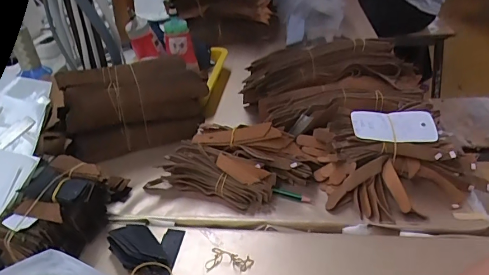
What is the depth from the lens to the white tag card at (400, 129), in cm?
52.0
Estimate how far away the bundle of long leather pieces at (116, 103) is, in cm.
62.1
